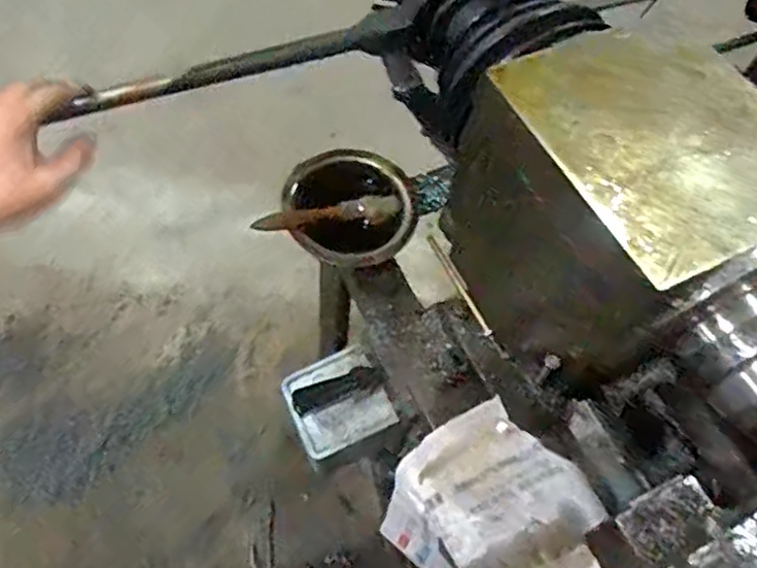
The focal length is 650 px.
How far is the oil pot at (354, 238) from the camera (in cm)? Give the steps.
Edges: (279, 209), (414, 209)
Actual size parallel to the image plane ≈ 13.8 cm
Size in the image = 414 - 279 = 135 px
Depth = focal length · actual size / size in the image = 650 · 13.8 / 135 = 66.4 cm
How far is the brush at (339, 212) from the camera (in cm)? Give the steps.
Edges: (259, 218), (401, 208)
Actual size parallel to the image plane ≈ 14.1 cm
Size in the image = √((401 - 259)² + (218 - 208)²) = 142 px
Depth = focal length · actual size / size in the image = 650 · 14.1 / 142 = 64.5 cm
